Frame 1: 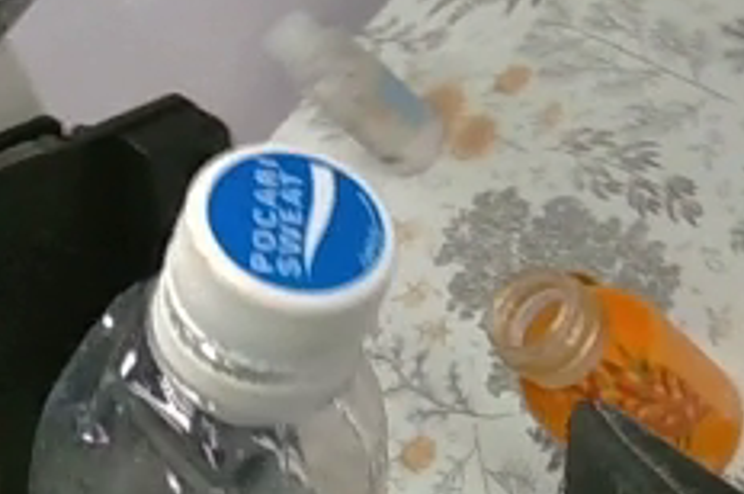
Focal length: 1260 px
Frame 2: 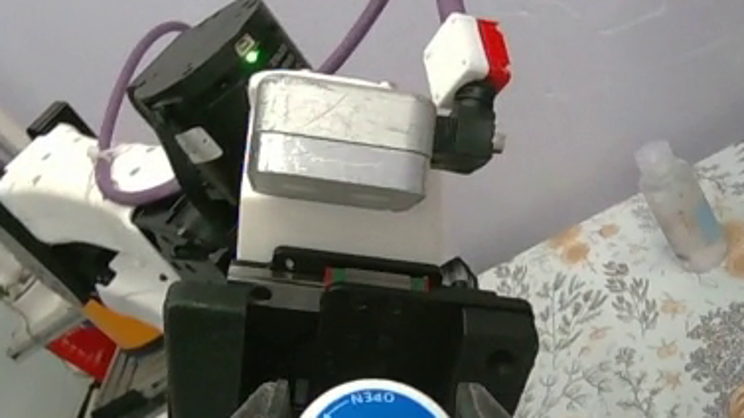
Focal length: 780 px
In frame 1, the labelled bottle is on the right.
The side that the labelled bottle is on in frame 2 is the right.
